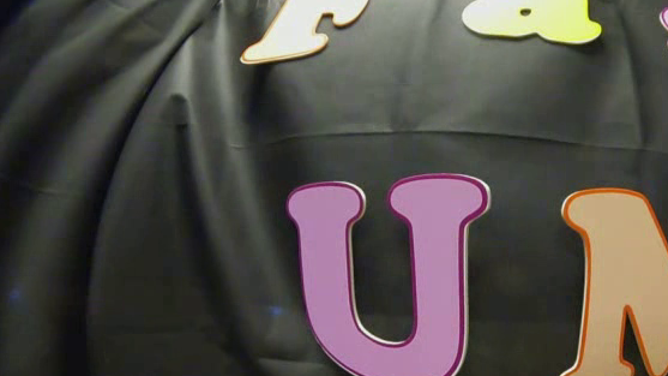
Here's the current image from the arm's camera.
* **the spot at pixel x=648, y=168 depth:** 37 cm
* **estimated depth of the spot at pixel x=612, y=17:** 46 cm
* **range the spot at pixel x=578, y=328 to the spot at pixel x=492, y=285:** 12 cm
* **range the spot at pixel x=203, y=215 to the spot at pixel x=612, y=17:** 75 cm
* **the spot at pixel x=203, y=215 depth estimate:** 61 cm
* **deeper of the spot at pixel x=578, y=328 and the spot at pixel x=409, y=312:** The spot at pixel x=409, y=312
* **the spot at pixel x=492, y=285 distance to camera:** 41 cm
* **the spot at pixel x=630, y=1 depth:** 46 cm
